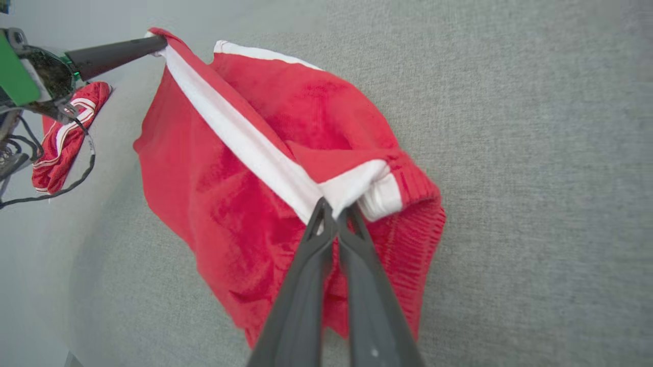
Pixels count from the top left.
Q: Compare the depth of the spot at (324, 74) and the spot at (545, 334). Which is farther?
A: Farther: the spot at (324, 74)
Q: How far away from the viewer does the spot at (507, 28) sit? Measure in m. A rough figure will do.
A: Estimated at 0.15 m.
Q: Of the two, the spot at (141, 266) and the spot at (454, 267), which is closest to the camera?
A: The spot at (454, 267) sits closer.
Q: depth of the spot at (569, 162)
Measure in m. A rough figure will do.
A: About 0.12 m from the camera.
